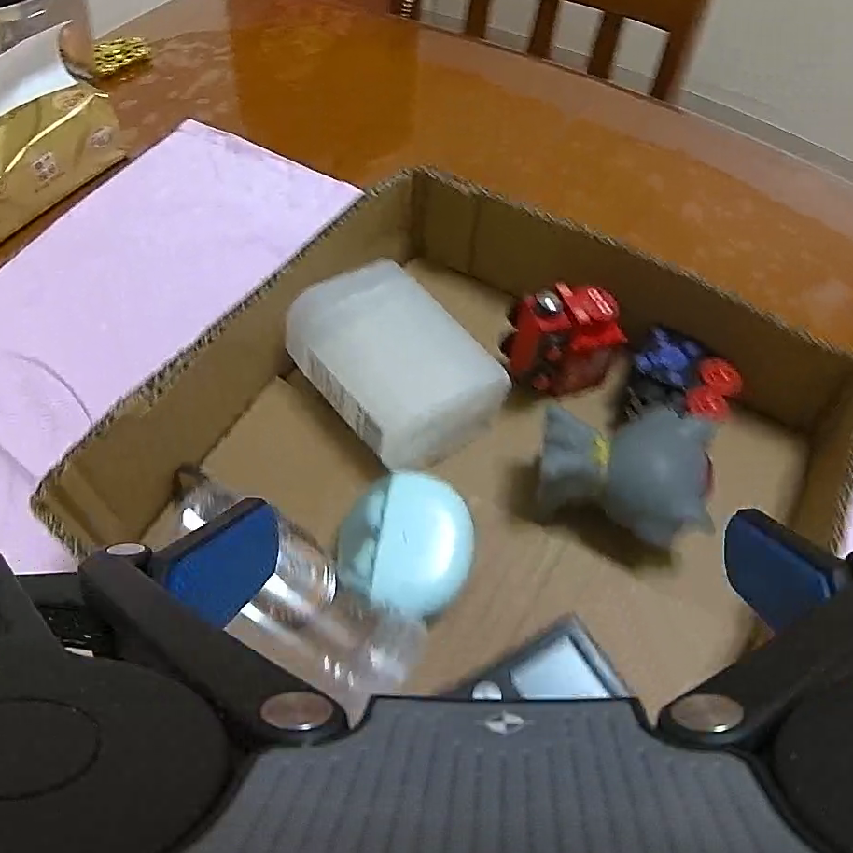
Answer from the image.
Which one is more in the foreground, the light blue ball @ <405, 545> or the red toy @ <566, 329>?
Should be the light blue ball.
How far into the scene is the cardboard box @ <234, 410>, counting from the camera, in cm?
Approximately 29.1 cm.
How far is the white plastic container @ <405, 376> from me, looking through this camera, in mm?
Around 273 mm.
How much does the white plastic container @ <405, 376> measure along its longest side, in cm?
It's about 9.3 cm long.
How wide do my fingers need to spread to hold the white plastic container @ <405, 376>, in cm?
roughly 6.3 cm
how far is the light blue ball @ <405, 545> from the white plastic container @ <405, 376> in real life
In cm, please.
Roughly 6.7 cm.
